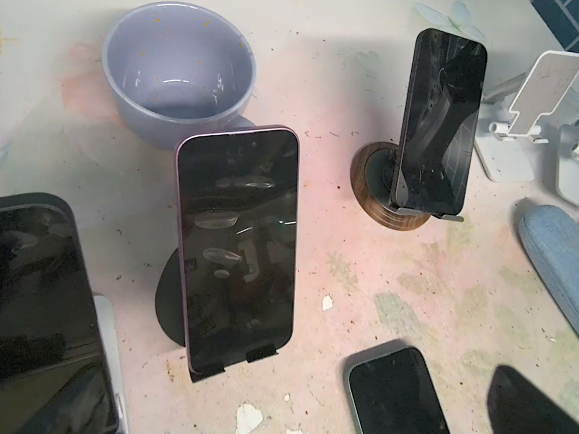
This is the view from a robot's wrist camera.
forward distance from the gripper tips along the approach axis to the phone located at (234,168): 12.8 cm
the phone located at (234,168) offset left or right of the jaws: left by 3.1 cm
